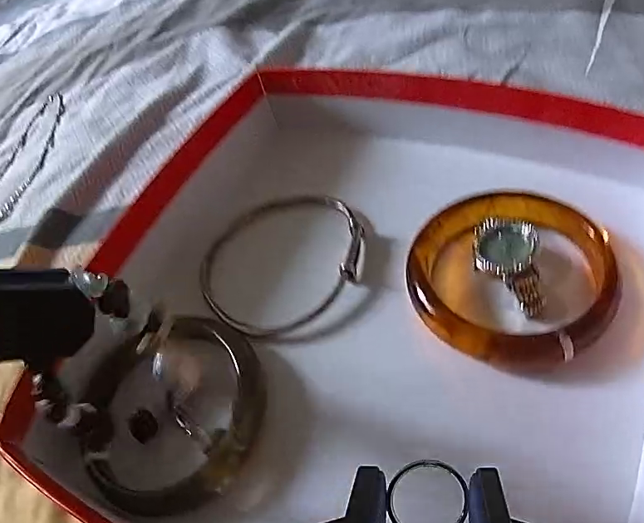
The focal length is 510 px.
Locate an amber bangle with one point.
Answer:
(510, 288)

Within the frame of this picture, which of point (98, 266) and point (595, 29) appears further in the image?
point (595, 29)

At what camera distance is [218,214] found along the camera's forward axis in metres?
0.236

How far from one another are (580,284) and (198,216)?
0.164 meters

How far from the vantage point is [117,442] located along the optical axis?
0.560 feet

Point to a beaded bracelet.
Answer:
[115, 295]

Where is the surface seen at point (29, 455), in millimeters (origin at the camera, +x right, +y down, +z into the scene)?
(-110, 62, 155)

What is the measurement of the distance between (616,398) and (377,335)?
0.084m

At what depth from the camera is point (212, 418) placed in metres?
0.167

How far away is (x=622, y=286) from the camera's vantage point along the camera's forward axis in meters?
0.163

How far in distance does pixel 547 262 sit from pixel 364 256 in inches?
2.76

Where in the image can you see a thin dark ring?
(427, 503)

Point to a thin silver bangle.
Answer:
(285, 268)

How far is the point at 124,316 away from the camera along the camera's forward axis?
5.58 inches

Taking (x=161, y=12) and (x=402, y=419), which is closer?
(x=402, y=419)

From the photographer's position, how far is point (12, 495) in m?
0.174

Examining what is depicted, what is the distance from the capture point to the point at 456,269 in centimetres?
17.8

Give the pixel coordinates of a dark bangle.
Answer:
(181,416)

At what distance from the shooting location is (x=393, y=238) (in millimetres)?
203

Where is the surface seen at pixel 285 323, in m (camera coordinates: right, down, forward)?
(-0.014, 0.023, 0.189)

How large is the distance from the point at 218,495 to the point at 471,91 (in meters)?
0.184

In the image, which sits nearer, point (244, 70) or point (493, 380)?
point (493, 380)
